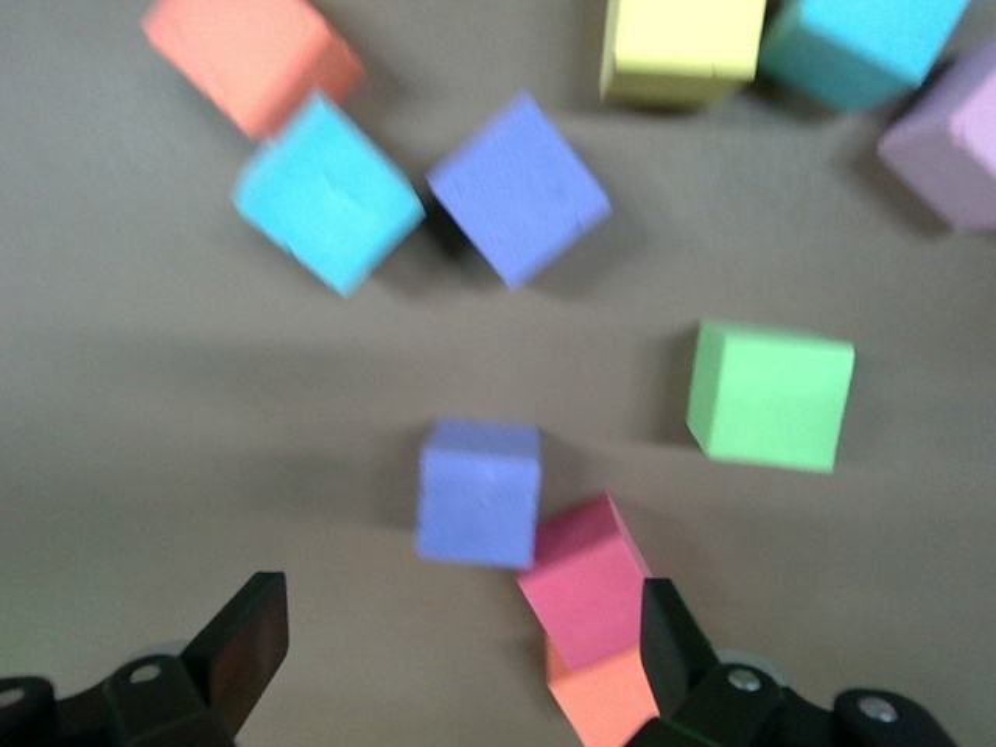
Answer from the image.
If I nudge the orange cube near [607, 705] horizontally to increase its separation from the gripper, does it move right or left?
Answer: Right
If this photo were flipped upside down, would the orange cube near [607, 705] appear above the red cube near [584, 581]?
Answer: Yes
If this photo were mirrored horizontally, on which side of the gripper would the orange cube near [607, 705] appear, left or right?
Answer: Left
